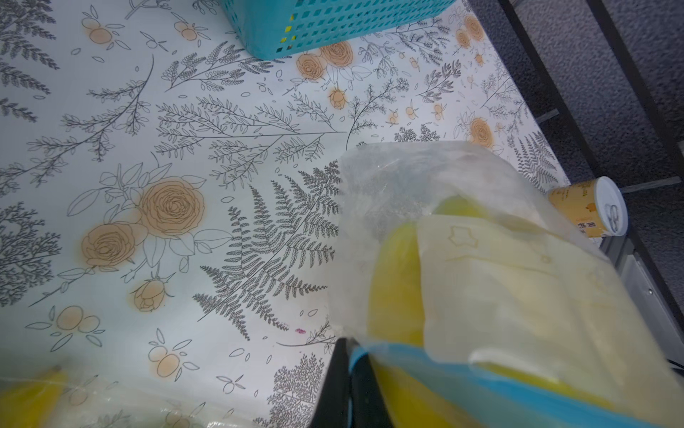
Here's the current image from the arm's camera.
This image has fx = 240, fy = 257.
Along the viewing direction, how far away is the spot at pixel (x=374, y=108)? Reply in plain English.
Answer: The distance between the lens and the spot at pixel (x=374, y=108) is 10.5 inches.
Looking at this photo, what's the depth of the spot at pixel (x=105, y=195)? Reply in plain English.
Answer: The spot at pixel (x=105, y=195) has a depth from the camera of 6.3 inches.
Which of the spot at pixel (x=138, y=327) or the spot at pixel (x=431, y=127) is the shorter distance from the camera? Reply in plain English.
Answer: Comparing the spot at pixel (x=138, y=327) with the spot at pixel (x=431, y=127), the nearer to the camera is the spot at pixel (x=138, y=327).
I need the actual distance from the spot at pixel (x=105, y=195) to the spot at pixel (x=374, y=108), not the on-screen one. Reply in plain English.
Answer: Measured in 3D, the distance from the spot at pixel (x=105, y=195) to the spot at pixel (x=374, y=108) is 9.5 inches.
